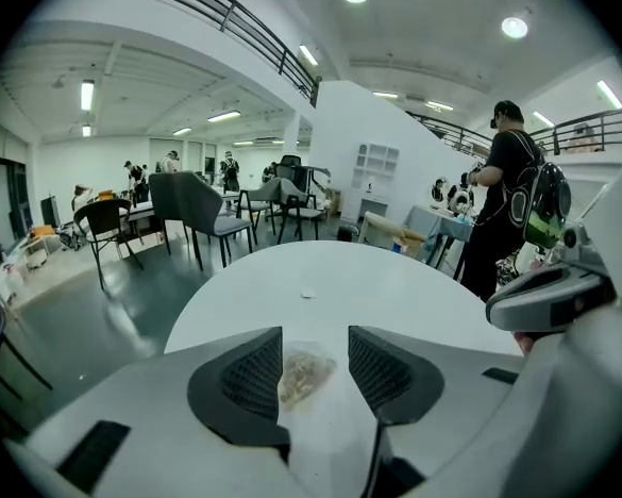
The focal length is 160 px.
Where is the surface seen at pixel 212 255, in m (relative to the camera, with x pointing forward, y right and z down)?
(1.666, -1.118, 0.081)

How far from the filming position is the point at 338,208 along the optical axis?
447.3 centimetres

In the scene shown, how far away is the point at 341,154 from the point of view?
3.916 m

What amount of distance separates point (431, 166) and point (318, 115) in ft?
11.093

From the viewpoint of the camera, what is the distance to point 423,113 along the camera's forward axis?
5047 millimetres

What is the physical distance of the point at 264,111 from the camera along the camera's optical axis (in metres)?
3.675

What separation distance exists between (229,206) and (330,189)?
241.2cm

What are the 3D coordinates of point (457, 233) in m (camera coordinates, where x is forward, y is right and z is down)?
(1.157, 1.351, -0.139)

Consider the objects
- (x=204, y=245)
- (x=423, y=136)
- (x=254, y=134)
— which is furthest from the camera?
(x=254, y=134)

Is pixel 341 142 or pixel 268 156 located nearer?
pixel 341 142

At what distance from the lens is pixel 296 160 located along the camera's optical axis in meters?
2.512

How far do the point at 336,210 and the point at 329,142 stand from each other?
1.940 meters

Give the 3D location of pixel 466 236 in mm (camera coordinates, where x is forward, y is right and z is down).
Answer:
(1131, 1445, -110)

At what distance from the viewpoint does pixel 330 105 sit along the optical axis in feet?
11.746

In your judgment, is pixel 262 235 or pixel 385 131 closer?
pixel 262 235

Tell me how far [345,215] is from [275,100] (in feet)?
10.508

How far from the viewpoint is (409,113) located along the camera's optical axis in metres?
4.082

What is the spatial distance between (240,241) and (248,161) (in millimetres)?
5219

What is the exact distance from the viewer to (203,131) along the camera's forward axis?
14.437 ft

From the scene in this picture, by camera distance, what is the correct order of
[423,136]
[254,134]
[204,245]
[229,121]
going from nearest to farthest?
[204,245] → [423,136] → [229,121] → [254,134]

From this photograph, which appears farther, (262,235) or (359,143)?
(359,143)

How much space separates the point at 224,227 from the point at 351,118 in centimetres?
441.2

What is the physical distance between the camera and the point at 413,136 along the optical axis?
10.213 ft
